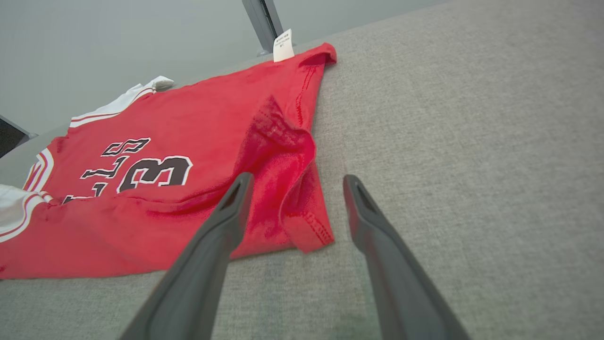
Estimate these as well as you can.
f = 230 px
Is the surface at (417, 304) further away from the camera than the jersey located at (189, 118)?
No.

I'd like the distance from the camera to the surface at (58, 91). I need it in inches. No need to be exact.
26 in.

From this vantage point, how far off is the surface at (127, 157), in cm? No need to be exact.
23 cm.

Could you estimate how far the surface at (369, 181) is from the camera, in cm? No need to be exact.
14 cm.

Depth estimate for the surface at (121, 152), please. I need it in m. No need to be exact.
0.24 m.

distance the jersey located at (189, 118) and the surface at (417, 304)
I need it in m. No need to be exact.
0.25 m.

